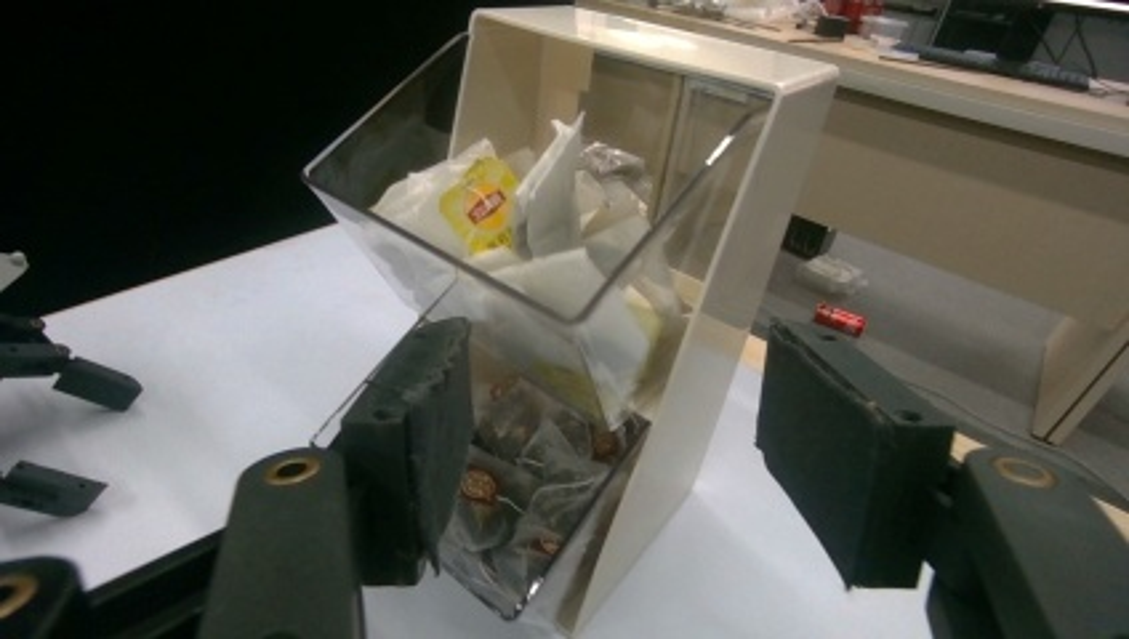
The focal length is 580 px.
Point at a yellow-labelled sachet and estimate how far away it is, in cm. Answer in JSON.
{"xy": [475, 203], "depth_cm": 20.1}
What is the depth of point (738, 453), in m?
0.388
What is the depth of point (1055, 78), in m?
1.306
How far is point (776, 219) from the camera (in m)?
0.241
